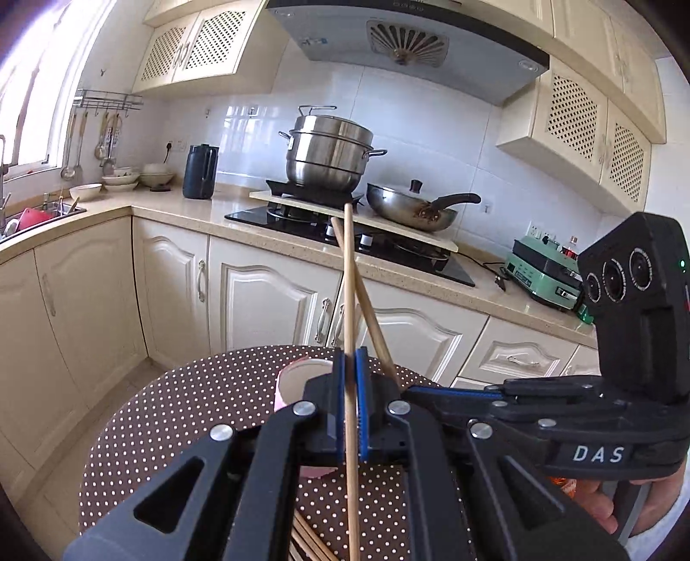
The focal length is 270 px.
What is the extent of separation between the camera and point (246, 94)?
39.72 inches

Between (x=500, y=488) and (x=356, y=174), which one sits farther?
(x=356, y=174)

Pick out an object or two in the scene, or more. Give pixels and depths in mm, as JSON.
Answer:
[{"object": "wok", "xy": [414, 207], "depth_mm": 719}, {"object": "brown polka-dot cloth", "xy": [173, 410], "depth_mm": 249}, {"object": "dark kettle", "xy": [201, 171], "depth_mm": 878}, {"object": "hob", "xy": [316, 228], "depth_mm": 824}, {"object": "steel pot", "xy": [328, 156], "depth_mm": 749}]

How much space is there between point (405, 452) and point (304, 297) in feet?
2.16

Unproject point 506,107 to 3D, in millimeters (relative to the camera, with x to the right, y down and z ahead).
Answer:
(695, -795, 804)

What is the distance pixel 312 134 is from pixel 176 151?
1.05 m

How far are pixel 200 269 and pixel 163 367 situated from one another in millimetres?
673

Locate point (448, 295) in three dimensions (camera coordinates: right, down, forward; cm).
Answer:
(25.3, 1.5, 63.2)

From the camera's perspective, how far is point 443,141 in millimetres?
975

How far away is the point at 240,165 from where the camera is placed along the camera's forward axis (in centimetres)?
117.3

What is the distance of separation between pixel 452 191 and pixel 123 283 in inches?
55.75

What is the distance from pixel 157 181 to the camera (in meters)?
1.03

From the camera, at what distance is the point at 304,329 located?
75.0 centimetres

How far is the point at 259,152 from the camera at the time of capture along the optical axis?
44.68 inches

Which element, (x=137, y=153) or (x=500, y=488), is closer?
(x=500, y=488)

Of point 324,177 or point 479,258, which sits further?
point 479,258

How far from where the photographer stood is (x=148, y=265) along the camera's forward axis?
2.549 ft

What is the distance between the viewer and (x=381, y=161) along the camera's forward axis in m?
1.06
